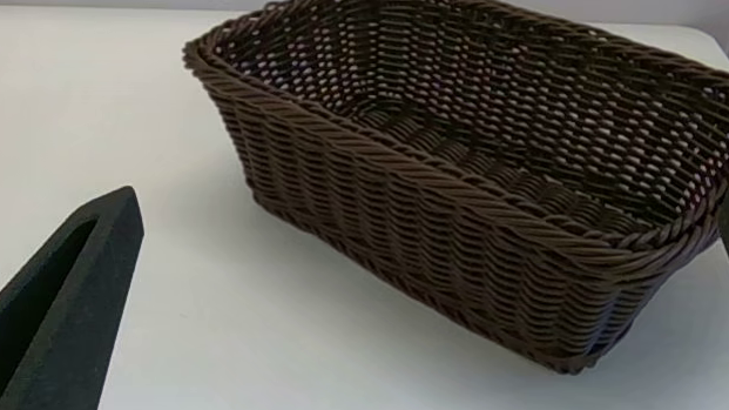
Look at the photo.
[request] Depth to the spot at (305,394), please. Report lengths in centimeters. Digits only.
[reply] 33.5
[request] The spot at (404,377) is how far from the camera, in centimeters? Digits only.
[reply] 34.3
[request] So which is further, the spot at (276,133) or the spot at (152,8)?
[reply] spot at (152,8)
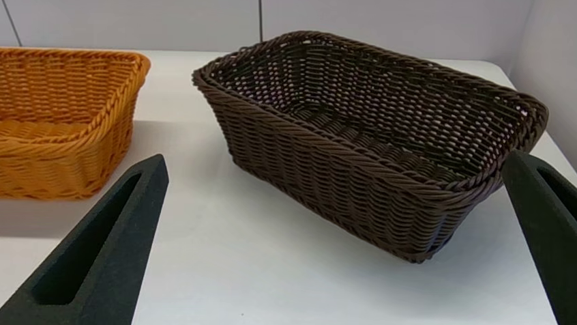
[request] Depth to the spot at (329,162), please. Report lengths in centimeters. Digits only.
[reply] 33.6
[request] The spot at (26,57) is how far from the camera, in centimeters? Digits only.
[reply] 49.0
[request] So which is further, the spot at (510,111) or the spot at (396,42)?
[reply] spot at (396,42)
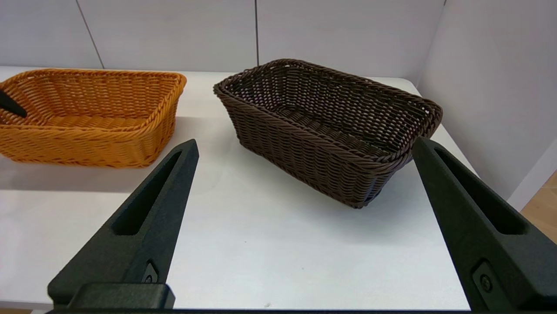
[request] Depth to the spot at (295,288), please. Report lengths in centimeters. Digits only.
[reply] 26.8
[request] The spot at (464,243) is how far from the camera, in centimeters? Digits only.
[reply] 8.5
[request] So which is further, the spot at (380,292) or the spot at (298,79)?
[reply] spot at (298,79)
